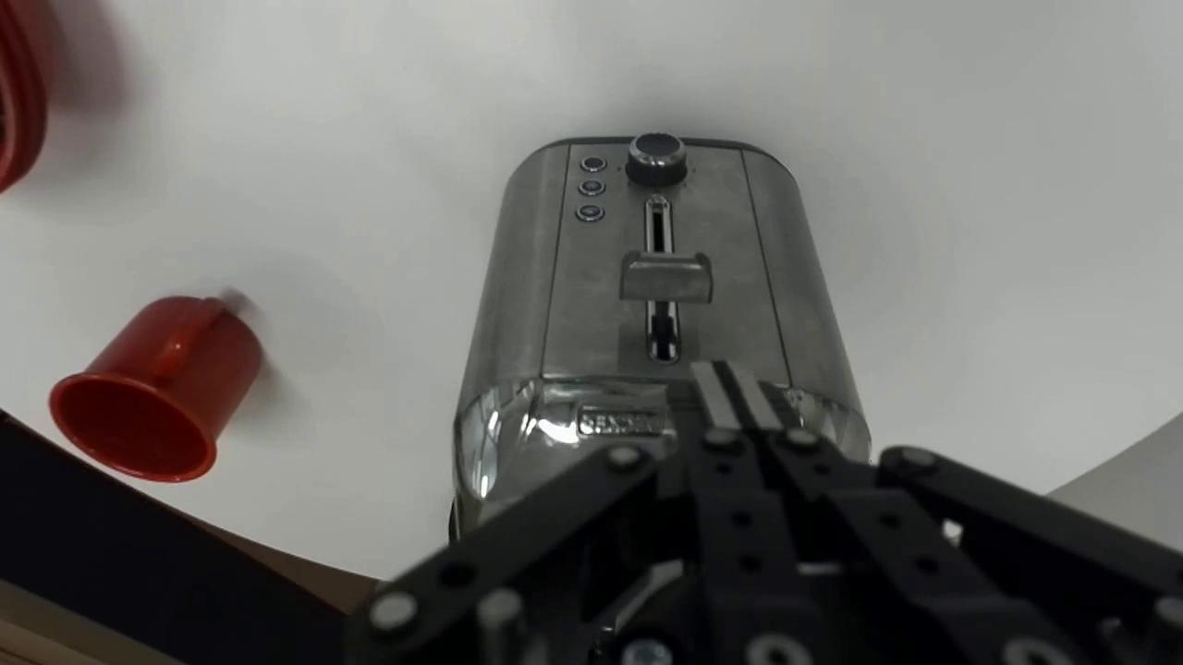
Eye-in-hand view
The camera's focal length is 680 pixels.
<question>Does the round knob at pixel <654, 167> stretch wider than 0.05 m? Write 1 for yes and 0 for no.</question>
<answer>0</answer>
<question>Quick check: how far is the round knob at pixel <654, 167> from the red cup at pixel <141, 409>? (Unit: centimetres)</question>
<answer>Estimated: 36.5 cm.</answer>
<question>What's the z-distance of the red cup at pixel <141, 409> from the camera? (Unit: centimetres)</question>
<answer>I'd estimate 43.0 cm.</answer>
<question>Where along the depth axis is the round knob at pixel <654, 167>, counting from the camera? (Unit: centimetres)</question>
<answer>27.8 cm from the camera.</answer>
